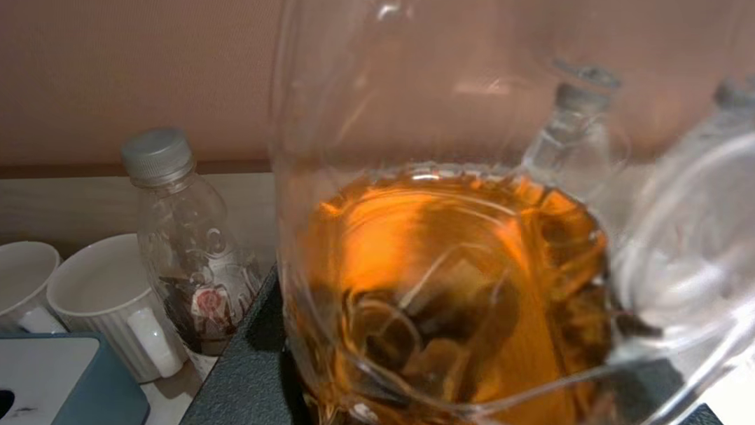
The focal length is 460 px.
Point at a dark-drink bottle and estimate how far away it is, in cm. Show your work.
Position in the image: (183, 238)
Edges: (144, 263), (228, 218)
Span in pixels = √((228 − 144)² + (263 − 218)²) = 95 px
Physical span ≈ 5.5 cm
Depth = focal length × physical span ÷ span in pixels = 460 × 5.5 ÷ 95 = 26.6 cm
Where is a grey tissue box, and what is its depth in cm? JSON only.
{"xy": [15, 391], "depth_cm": 28.4}
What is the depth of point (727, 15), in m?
0.30
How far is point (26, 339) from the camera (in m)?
0.32
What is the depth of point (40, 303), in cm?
34.7
